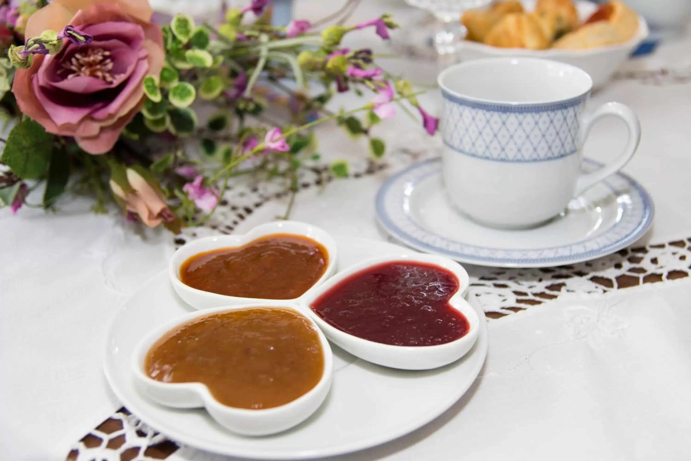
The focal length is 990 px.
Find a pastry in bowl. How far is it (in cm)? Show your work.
Pixel: (518, 32)
Edges: (490, 32), (544, 34)
Span in the image = √((544 − 490)² + (34 − 32)²) = 54 px
Physical span ≈ 4.0 cm
Distance = focal length × physical span ÷ span in the image = 990 × 4.0 ÷ 54 = 73.3 cm
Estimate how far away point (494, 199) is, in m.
0.56
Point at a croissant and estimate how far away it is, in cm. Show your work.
Pixel: (589, 36)
Edges: (552, 45), (616, 31)
Span in the image = √((616 − 552)² + (45 − 31)²) = 66 px
Physical span ≈ 4.8 cm
Distance = focal length × physical span ÷ span in the image = 990 × 4.8 ÷ 66 = 72.0 cm
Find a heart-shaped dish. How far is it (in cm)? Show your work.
Pixel: (214, 406)
Edges: (133, 368), (325, 397)
Span in the image = √((325 − 133)² + (397 − 368)²) = 194 px
Physical span ≈ 8.5 cm
Distance = focal length × physical span ÷ span in the image = 990 × 8.5 ÷ 194 = 43.4 cm
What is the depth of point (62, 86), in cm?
53.9
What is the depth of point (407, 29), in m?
0.90
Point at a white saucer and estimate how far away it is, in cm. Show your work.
Pixel: (513, 248)
Edges: (378, 217), (649, 225)
Span in the image = √((649 − 378)² + (225 − 217)²) = 271 px
Physical span ≈ 15.7 cm
Distance = focal length × physical span ÷ span in the image = 990 × 15.7 ÷ 271 = 57.4 cm
